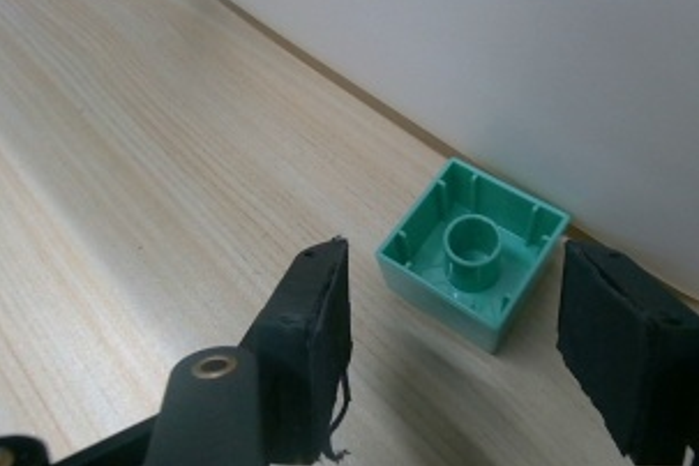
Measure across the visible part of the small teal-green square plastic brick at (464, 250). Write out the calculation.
Physical size ≈ 3.5 cm
Edge pixels: (430, 313), (503, 182)
Size in the image = √((503 - 430)² + (313 - 182)²) = 150 px
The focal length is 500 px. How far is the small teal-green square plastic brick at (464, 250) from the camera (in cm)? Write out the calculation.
Distance = focal length · physical size / size in the image = 500 · 3.5 / 150 = 11.7 cm
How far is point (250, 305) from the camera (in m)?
0.132
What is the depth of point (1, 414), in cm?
12.5
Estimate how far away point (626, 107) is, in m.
0.082
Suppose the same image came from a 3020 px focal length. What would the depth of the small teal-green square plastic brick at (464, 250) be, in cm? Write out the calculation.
Distance = focal length · physical size / size in the image = 3020 · 3.5 / 150 = 70.5 cm
